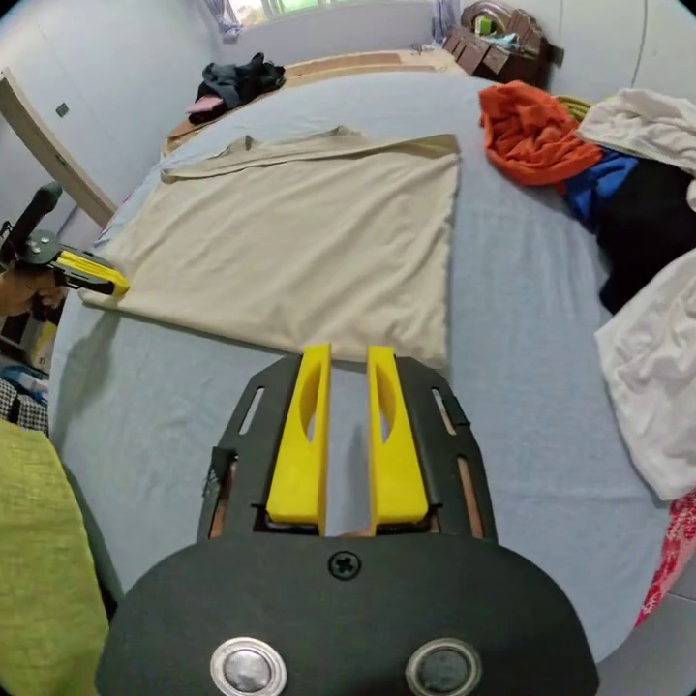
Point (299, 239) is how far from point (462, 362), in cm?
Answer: Approximately 27.3 centimetres.
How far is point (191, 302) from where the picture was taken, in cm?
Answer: I'd estimate 36.3 centimetres.
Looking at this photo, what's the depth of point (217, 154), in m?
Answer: 0.564 metres.
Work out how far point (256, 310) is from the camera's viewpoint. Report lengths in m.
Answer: 0.334 metres, roughly.
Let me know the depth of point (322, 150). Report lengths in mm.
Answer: It's roughly 461 millimetres from the lens.
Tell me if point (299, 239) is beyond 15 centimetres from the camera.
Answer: yes
